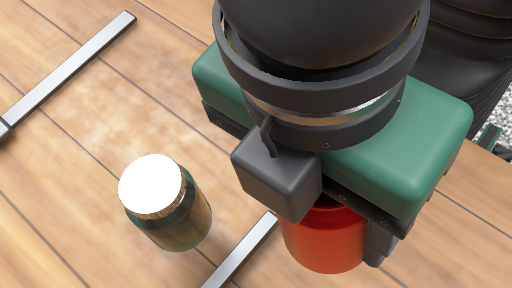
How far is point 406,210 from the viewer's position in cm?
18.2

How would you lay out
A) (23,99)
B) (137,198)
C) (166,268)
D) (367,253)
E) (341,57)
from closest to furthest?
1. (341,57)
2. (367,253)
3. (137,198)
4. (166,268)
5. (23,99)

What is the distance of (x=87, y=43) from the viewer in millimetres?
850

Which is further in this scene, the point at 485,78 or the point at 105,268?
the point at 485,78

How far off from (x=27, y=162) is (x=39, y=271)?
18.2 centimetres

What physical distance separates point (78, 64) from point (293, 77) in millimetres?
756

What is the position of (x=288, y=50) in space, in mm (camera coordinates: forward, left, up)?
(135, -9, 26)

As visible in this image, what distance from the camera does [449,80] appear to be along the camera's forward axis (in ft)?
2.376

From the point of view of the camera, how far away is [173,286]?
0.634 metres

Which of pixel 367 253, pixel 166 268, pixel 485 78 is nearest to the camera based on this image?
pixel 367 253

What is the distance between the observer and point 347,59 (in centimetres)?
13.4

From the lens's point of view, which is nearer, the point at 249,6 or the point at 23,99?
the point at 249,6

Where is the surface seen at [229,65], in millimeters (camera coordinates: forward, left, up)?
(157, 8, 25)

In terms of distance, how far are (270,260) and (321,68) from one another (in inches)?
20.52

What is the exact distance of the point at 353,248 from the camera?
0.953 feet

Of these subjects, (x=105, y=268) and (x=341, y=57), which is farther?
(x=105, y=268)

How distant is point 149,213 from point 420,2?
0.464m

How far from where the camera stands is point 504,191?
0.629 m

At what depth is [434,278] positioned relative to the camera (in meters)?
0.591

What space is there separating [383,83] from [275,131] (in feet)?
0.154

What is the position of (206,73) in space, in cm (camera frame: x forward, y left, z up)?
(20.9, 2.1, 3.0)

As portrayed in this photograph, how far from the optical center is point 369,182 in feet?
0.593

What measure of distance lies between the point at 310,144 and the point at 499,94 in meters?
0.782
